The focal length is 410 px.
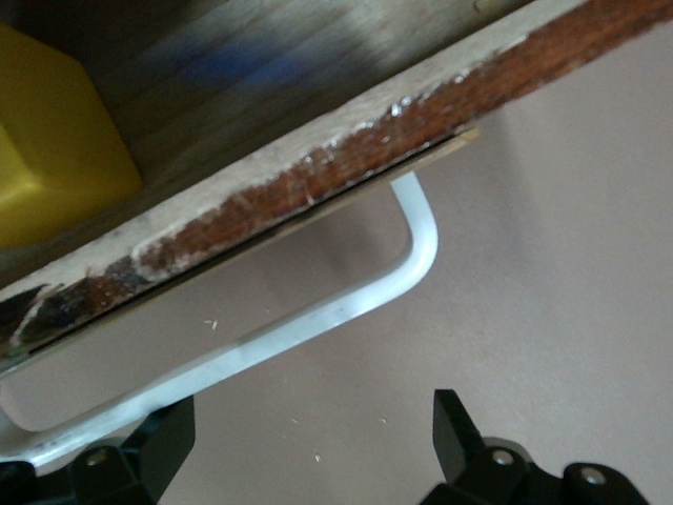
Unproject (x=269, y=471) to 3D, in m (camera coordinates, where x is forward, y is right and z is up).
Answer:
(0.293, -0.051, -0.156)

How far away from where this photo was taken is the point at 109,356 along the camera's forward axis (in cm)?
29.1

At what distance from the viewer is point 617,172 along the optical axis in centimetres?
25.2

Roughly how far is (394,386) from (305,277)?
0.097 metres

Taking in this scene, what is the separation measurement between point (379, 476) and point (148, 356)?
0.185 m

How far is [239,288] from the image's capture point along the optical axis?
0.914 feet

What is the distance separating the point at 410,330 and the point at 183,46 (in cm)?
20.9

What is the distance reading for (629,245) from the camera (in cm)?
25.7

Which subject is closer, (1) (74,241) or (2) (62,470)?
(2) (62,470)

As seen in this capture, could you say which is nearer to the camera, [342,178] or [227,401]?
[342,178]

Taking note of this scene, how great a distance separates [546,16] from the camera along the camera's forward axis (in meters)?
0.108

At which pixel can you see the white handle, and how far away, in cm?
(315,315), 12.9 cm

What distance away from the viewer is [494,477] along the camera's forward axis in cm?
9.7

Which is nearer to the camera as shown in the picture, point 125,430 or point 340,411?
point 125,430

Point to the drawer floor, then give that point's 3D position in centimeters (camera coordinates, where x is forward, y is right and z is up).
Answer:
(210, 116), at (19.1, -6.1, 6.6)

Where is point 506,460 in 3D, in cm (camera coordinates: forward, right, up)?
(10.4, 4.3, -5.2)

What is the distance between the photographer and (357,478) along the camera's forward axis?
0.289 metres

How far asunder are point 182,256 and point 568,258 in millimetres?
240

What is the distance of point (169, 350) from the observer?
11.32 inches
